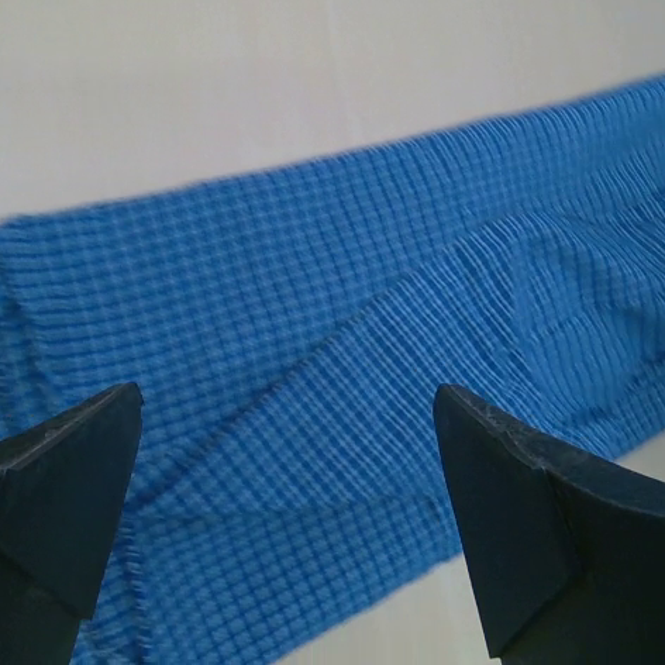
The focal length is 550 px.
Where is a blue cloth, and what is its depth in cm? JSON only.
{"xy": [552, 259], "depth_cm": 34.8}
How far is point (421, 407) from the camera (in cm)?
30.2
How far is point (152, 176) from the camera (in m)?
0.285
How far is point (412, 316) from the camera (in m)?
0.313
